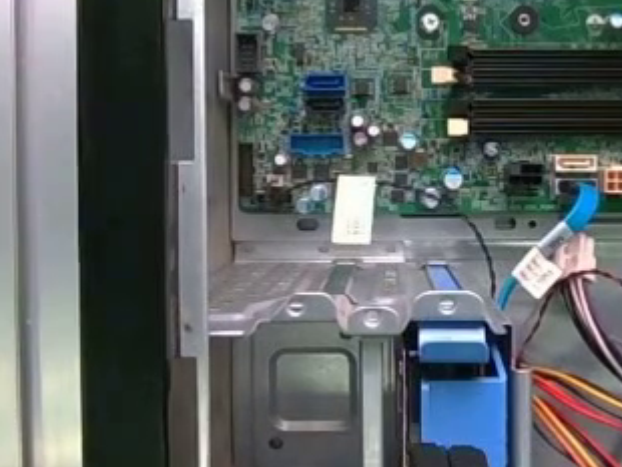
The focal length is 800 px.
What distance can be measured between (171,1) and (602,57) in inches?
7.95

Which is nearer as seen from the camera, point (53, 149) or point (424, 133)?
point (424, 133)

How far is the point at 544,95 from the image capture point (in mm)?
318

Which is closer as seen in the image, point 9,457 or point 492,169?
point 492,169

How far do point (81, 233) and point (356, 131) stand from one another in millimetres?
164

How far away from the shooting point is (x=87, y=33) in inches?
6.93

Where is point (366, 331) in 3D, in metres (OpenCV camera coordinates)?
(0.013, 0.023, 0.191)

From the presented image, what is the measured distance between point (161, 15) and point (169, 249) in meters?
0.052

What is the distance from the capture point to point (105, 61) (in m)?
0.176

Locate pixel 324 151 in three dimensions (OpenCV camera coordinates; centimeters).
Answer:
(0.6, -3.4, 32.6)

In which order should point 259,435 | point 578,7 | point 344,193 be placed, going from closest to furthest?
point 344,193 < point 578,7 < point 259,435

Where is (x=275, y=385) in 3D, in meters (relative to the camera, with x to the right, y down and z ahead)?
(-0.015, 0.066, 0.355)

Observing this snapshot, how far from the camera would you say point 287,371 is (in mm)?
354

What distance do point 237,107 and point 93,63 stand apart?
0.146 m

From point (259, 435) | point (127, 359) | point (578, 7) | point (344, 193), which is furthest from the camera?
point (259, 435)

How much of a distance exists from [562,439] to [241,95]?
17.9 cm

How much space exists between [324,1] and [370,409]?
0.619 ft

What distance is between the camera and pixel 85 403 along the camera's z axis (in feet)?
0.599

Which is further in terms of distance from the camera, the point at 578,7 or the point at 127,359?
the point at 578,7

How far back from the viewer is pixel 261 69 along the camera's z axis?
32.5cm

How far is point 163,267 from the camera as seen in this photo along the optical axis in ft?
0.589

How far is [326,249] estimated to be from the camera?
0.340 m

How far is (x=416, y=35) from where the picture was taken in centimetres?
32.2
